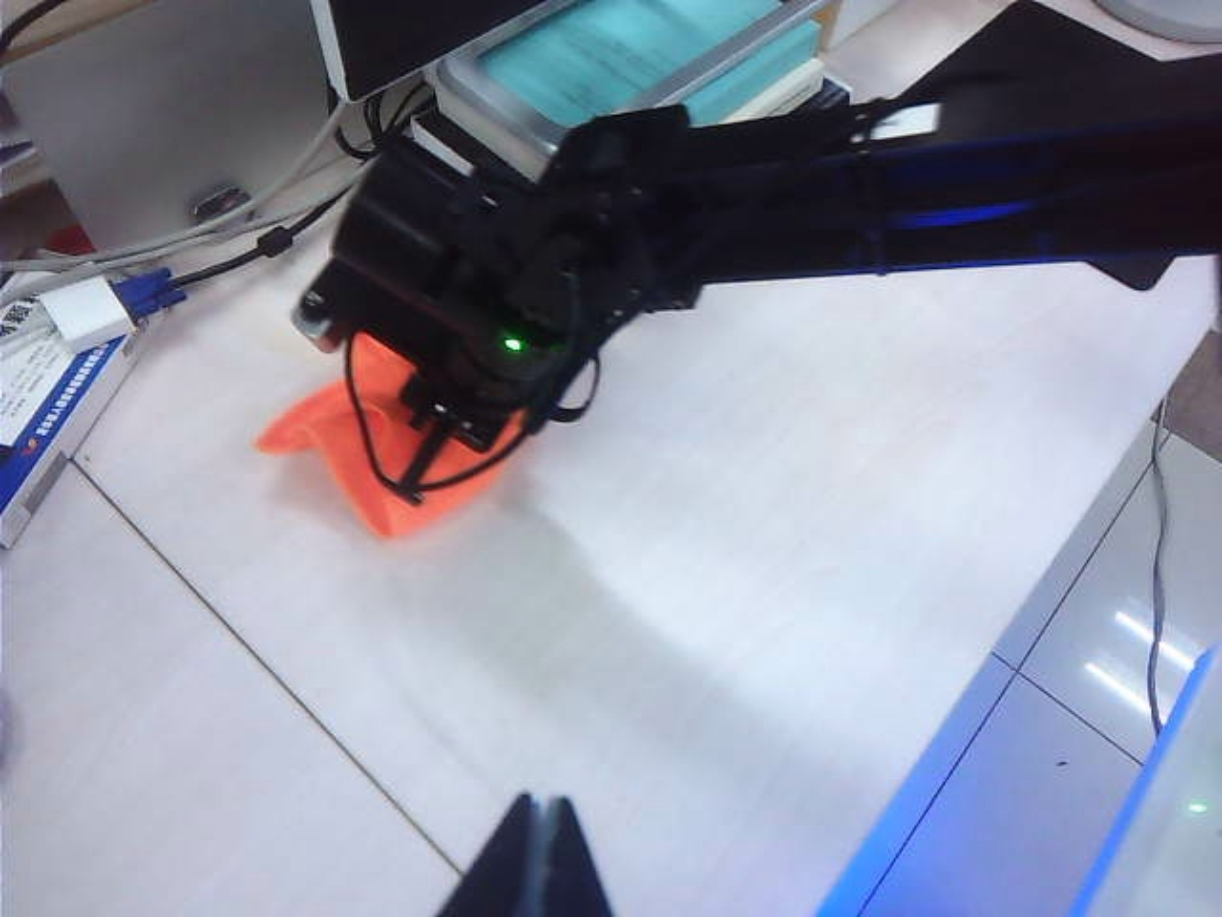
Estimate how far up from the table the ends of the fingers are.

37.7 cm

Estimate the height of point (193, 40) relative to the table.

13.7 cm

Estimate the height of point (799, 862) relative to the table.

0.0 cm

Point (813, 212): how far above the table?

25.7 cm

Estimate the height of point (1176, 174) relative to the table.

30.7 cm

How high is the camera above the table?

47.8 cm

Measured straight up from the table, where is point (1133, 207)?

29.2 cm

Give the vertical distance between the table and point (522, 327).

17.5 cm

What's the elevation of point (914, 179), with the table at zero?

28.0 cm

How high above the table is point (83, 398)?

2.0 cm

